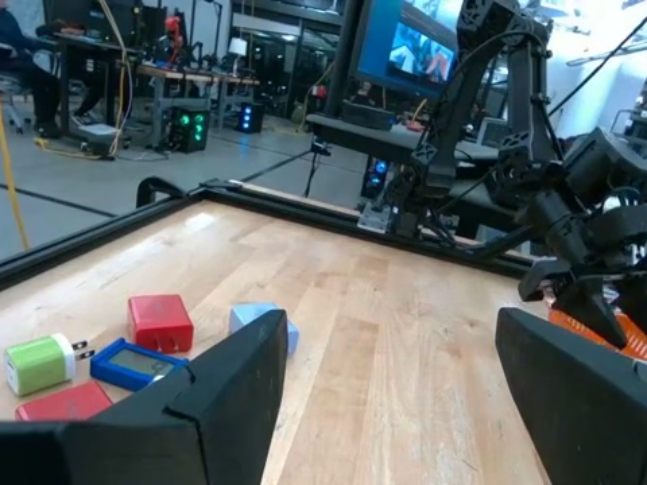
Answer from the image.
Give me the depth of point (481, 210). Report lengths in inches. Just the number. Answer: 39.1
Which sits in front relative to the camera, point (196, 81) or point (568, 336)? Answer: point (568, 336)
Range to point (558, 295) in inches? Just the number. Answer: 18.0
